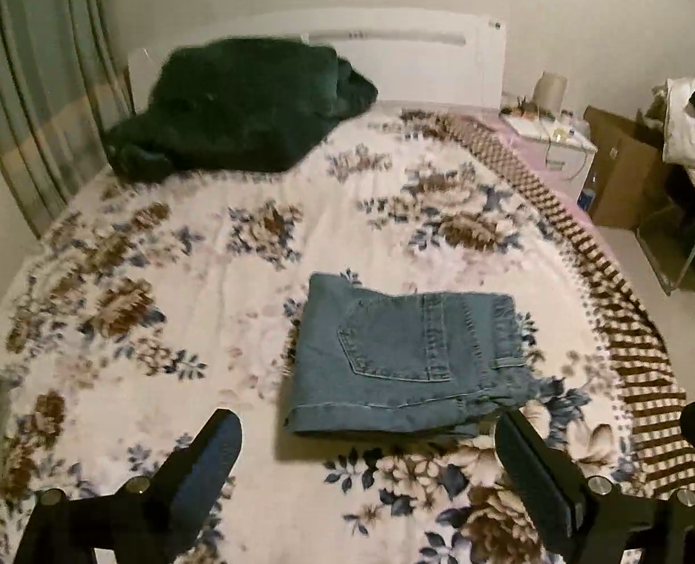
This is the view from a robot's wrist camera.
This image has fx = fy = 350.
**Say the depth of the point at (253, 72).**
The point at (253, 72) sits about 114.2 centimetres away.

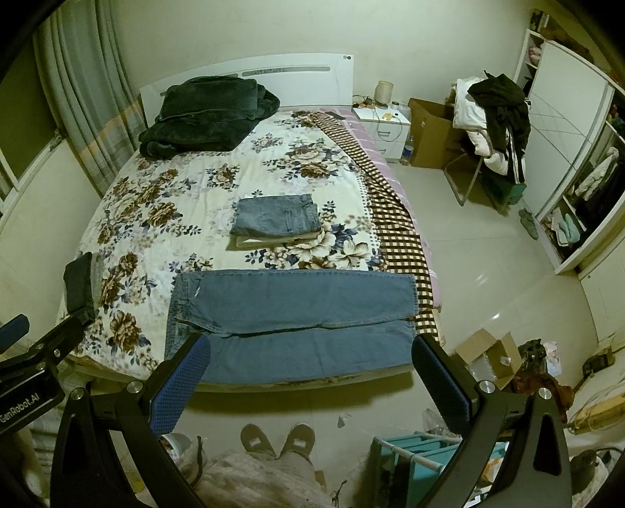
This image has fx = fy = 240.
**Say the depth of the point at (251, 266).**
The point at (251, 266) sits about 91.2 centimetres away.

